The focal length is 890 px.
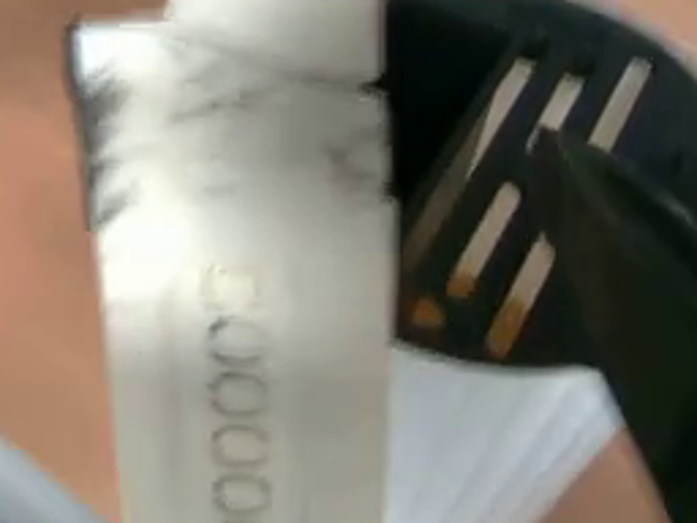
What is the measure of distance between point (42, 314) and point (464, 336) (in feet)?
0.94

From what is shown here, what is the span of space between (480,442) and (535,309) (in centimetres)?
4.3

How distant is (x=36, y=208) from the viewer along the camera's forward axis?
0.49 metres

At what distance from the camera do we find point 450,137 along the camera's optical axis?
0.28 meters

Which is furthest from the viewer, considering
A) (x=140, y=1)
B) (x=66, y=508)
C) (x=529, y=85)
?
(x=140, y=1)

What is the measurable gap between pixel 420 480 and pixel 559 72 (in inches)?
5.16

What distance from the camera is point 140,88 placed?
0.378 feet

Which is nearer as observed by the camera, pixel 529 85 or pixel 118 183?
pixel 118 183

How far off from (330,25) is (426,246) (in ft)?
0.46

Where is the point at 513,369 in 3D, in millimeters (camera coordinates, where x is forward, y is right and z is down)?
(235, 38, 26)

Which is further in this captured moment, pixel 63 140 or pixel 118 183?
pixel 63 140

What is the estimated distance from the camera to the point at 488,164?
268 mm

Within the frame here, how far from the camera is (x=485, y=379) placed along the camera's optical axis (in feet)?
0.78

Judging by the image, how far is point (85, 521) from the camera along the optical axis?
0.40 metres

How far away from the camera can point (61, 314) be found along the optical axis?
17.91 inches

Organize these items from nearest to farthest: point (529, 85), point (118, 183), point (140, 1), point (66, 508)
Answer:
point (118, 183), point (529, 85), point (66, 508), point (140, 1)

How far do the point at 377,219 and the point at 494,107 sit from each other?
0.557ft

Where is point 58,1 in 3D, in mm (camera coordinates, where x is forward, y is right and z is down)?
(587, -201, -183)

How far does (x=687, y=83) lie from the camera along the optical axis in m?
0.29

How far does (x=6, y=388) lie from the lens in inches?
17.03

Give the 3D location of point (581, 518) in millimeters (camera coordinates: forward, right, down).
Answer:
(425, 95, 109)

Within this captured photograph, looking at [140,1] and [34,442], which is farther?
[140,1]

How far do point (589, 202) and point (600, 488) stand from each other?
34.9 cm
